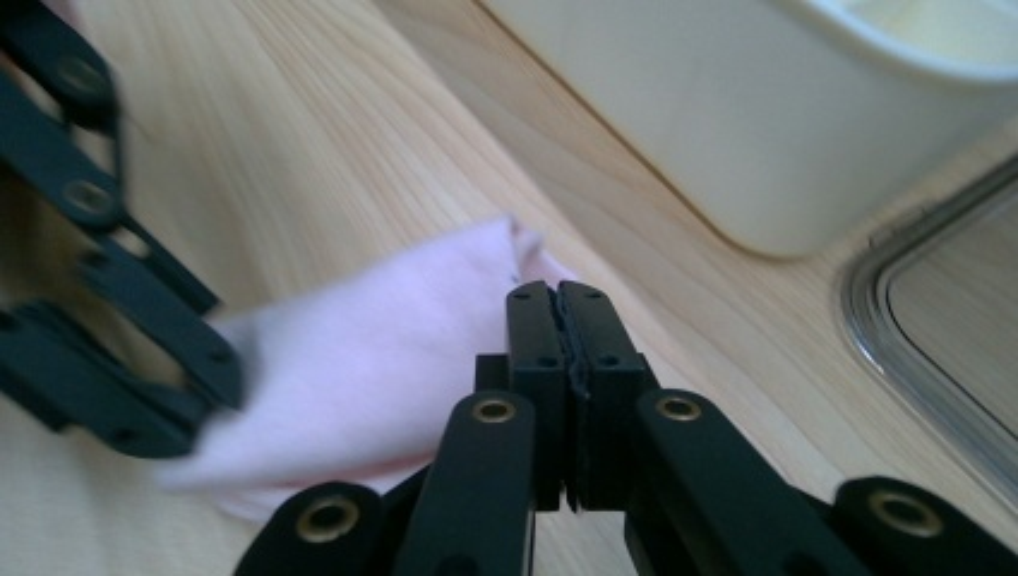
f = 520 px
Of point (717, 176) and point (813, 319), point (813, 319) is lower.
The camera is 5 in above the table.
